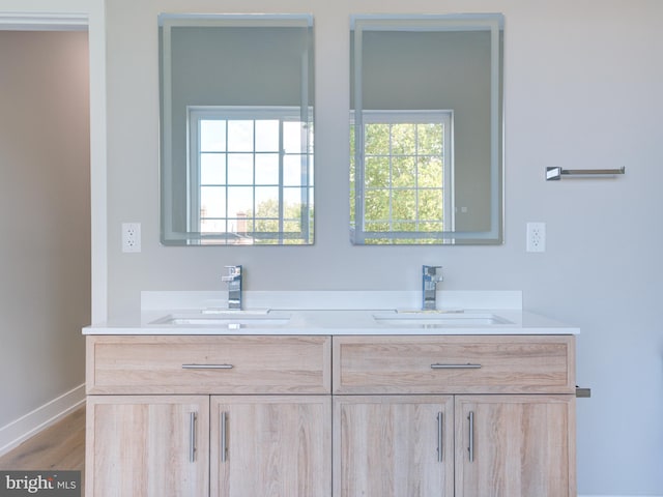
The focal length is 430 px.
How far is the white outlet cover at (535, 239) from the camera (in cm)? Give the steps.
Edge pixels: (536, 222), (535, 252)
Real size ≈ 12.6 cm
Size in the image = √((536 - 535)² + (252 - 222)²) = 30 px
Depth = focal length × real size / size in the image = 430 × 12.6 / 30 = 180.6 cm
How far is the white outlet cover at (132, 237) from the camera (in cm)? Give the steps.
Edge pixels: (131, 222), (131, 253)
Real size ≈ 12.6 cm
Size in the image = 253 - 222 = 31 px
Depth = focal length × real size / size in the image = 430 × 12.6 / 31 = 174.8 cm
